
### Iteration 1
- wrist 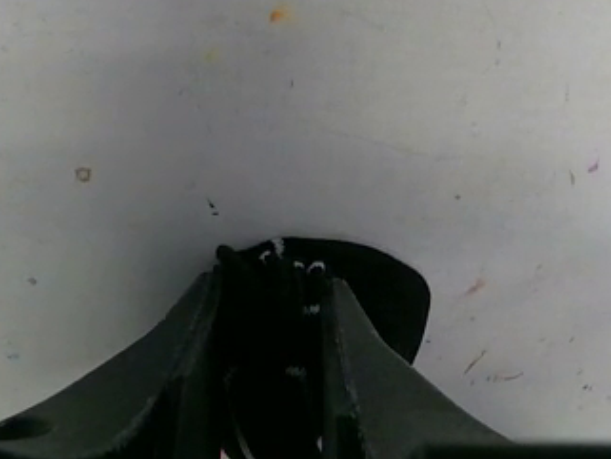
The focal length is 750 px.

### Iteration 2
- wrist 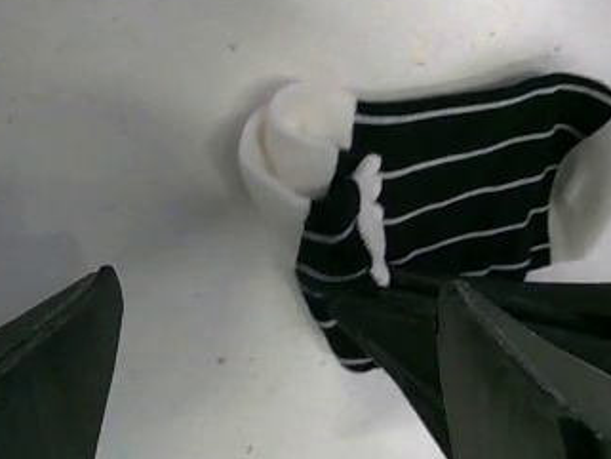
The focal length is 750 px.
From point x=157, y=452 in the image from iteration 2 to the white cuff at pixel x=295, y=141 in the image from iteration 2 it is 10 cm.
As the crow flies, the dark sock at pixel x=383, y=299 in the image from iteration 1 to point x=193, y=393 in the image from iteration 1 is 9 cm.
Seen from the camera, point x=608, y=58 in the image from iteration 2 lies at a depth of 29 cm.
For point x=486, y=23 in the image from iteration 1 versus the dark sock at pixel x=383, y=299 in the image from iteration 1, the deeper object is the dark sock at pixel x=383, y=299 in the image from iteration 1.
